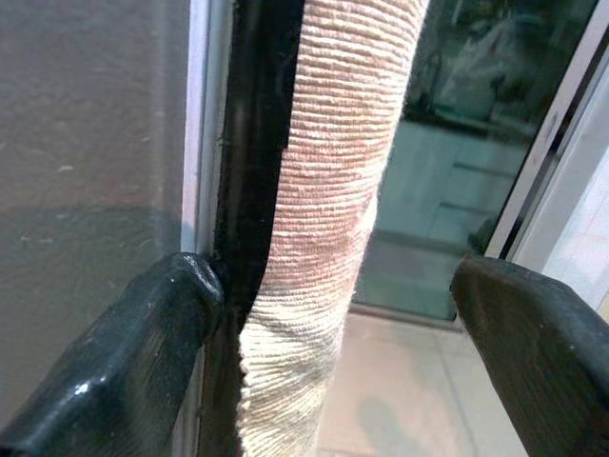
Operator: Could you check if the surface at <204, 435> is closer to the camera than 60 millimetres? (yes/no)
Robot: no
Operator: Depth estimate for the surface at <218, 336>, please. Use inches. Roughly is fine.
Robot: approx. 4 inches
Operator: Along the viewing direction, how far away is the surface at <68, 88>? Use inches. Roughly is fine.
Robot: approx. 3 inches
